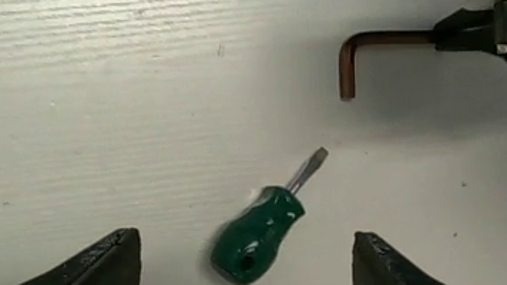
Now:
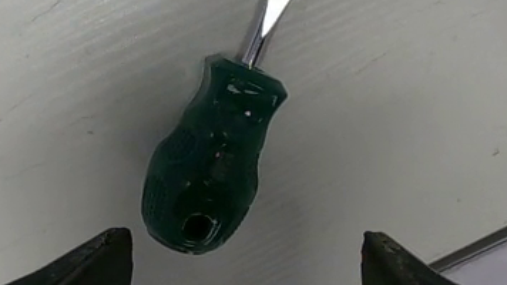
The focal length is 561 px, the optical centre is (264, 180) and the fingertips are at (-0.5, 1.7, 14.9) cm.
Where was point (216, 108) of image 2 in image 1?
[275, 205]
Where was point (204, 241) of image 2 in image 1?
[247, 272]
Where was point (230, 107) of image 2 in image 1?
[281, 207]
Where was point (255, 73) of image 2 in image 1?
[293, 196]
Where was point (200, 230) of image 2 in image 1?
[247, 265]
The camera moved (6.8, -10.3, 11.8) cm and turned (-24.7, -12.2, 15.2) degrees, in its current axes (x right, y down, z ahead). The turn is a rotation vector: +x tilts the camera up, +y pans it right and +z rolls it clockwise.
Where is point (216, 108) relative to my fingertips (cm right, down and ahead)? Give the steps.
Same point in image 1: (275, 205)
Lens distortion: small
Corrected for the turn = (275, 205) rotated by (24.7, 12.2, -15.2) degrees = (375, -71)
Shift in y = -71 - 108 = -179 px
Pixels from centre = -71 - 180 = -251 px
Depth = (focal length * move down - pixels from centre * move ahead) / shift = (561 * (-10.3) - (-251) * 11.8) / (-179) = (-5778.3 - (-2961.8)) / (-179) = -2816.5 / (-179) = 15.7 cm
Right of the camera = (x - centre x) * depth / focal length = (216 - 264) * 15.7 / 561 = -1.3 cm
Down from the camera = (y - centre y) * depth / focal length = (108 - 180) * 15.7 / 561 = -2.0 cm
From the fingertips = (right, down, depth) - fingertips = (-1.3, -2.0, 15.7) - (-0.5, 1.7, 14.9) = (-0.8, -3.7, 0.8) cm
Is that point where the fingertips would close? no
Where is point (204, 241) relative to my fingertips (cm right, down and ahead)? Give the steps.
Same point in image 1: (247, 272)
Lens distortion: small
Corrected for the turn = (247, 272) rotated by (24.7, 12.2, -15.2) degrees = (362, 12)
Shift in y = 12 - 241 = -229 px
Pixels from centre = 12 - 180 = -168 px
Depth = (focal length * move down - pixels from centre * move ahead) / shift = (561 * (-10.3) - (-168) * 11.8) / (-229) = (-5778.3 - (-1982.4)) / (-229) = -3795.9 / (-229) = 16.6 cm
Right of the camera = (x - centre x) * depth / focal length = (204 - 264) * 16.6 / 561 = -1.8 cm
Down from the camera = (y - centre y) * depth / focal length = (241 - 180) * 16.6 / 561 = 1.8 cm
From the fingertips = (right, down, depth) - fingertips = (-1.8, 1.8, 16.6) - (-0.5, 1.7, 14.9) = (-1.3, 0.1, 1.7) cm
Is that point where the fingertips would close? maybe
